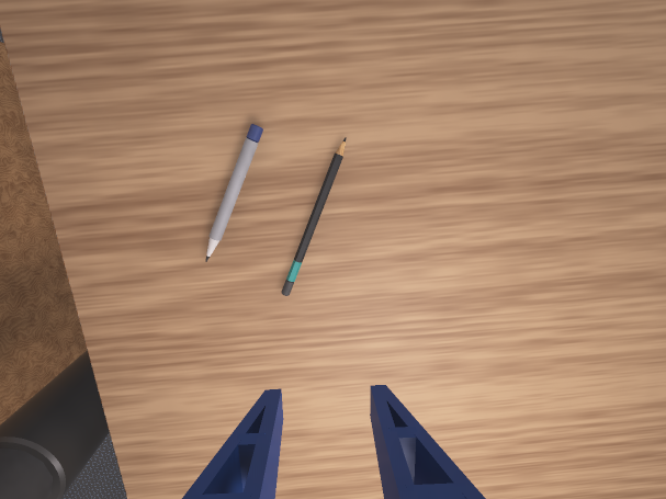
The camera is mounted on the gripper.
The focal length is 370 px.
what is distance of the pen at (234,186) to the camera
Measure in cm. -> 28.7 cm
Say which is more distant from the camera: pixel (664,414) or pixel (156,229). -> pixel (664,414)
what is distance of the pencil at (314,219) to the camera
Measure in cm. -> 30.0 cm
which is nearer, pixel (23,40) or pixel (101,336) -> pixel (23,40)
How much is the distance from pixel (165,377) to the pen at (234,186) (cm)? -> 19.2 cm
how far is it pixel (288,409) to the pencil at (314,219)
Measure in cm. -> 18.8 cm
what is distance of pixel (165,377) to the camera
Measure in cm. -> 33.8 cm
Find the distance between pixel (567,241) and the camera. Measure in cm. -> 32.4 cm
